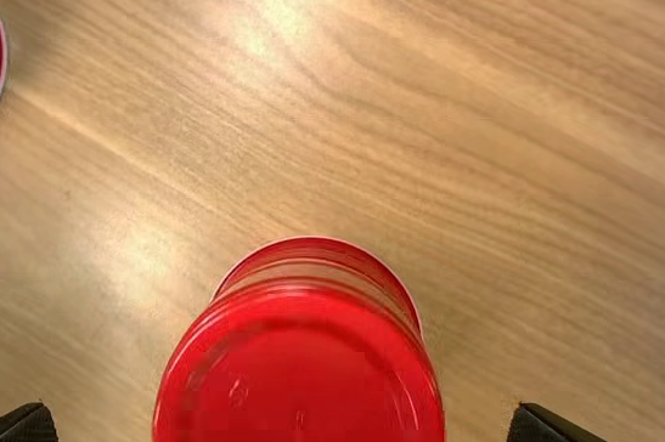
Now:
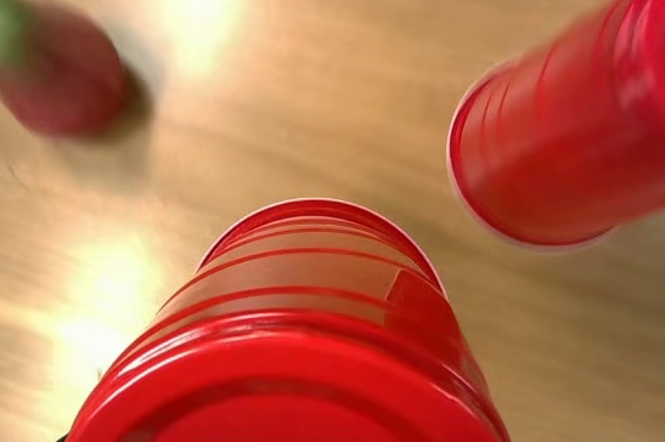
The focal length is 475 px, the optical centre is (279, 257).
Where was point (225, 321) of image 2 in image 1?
moved
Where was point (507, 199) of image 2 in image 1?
out of view
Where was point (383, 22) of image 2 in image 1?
out of view
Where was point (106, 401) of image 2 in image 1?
on the gripper
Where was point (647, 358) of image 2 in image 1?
out of view
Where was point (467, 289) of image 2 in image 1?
out of view
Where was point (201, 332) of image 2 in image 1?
moved
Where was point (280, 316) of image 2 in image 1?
moved
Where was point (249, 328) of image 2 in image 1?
moved
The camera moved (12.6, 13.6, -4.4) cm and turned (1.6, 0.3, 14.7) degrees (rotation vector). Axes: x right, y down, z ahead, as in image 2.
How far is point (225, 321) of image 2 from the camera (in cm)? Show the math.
Same point in image 1: it moved, so can't triangulate
Estimated depth ≈ 5.8 cm
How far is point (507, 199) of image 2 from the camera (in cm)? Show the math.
Same point in image 1: out of view, so can't triangulate
Estimated depth ≈ 20.4 cm
